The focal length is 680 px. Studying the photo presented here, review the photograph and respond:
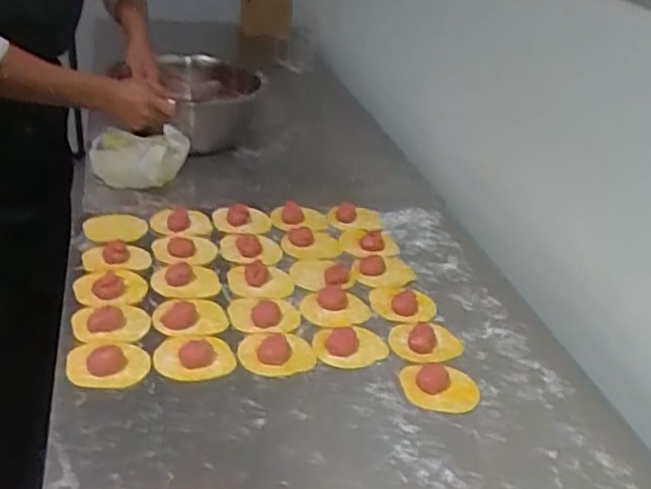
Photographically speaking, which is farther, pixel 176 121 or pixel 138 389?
pixel 176 121

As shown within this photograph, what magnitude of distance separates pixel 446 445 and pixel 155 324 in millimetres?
367

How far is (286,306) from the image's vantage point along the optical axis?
2.799ft

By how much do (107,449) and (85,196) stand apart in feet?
1.93

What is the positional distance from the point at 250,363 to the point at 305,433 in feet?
0.39

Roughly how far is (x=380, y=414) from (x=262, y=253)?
1.118ft

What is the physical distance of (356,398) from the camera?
738 mm

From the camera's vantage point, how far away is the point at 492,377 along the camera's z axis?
2.576 ft

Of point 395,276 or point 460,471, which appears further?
point 395,276

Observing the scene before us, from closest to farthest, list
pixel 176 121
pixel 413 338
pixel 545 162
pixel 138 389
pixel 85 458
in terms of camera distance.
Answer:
1. pixel 85 458
2. pixel 138 389
3. pixel 413 338
4. pixel 545 162
5. pixel 176 121

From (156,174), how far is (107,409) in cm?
48.9

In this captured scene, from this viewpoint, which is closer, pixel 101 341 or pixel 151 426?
pixel 151 426

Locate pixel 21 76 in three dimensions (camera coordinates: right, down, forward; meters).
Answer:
(-0.478, -0.264, 1.066)

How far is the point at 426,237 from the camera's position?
3.332ft

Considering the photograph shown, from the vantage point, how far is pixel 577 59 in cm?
78.4

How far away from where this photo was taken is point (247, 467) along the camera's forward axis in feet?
2.12

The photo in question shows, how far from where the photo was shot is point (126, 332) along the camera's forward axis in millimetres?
797

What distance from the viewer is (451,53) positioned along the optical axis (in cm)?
62.4

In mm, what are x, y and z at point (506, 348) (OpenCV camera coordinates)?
(221, 127, 827)

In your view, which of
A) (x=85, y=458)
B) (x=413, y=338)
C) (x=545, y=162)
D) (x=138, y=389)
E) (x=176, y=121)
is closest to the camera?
(x=85, y=458)

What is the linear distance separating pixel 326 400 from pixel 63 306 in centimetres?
35.0

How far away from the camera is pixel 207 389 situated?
2.387 feet

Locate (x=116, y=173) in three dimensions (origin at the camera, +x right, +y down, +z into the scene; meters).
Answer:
(-0.341, -0.116, 1.105)
